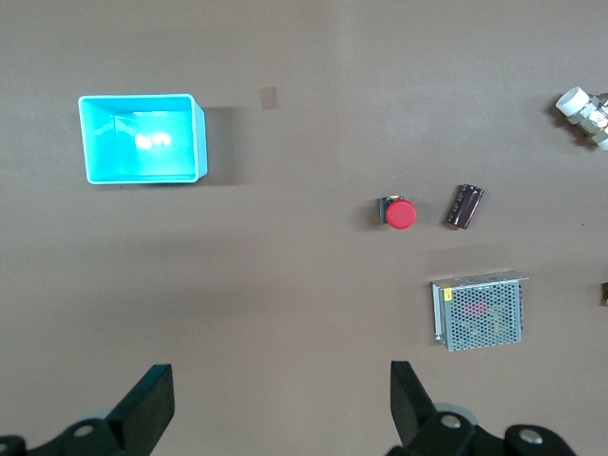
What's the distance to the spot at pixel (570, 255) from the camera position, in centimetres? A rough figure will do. 56 cm
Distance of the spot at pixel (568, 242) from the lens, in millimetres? 555 mm
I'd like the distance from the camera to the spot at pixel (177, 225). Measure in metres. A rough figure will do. 0.55 m
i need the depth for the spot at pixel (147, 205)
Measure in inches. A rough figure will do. 21 in
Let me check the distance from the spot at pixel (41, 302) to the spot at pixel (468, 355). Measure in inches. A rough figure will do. 27 in
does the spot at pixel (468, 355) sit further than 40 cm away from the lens Yes
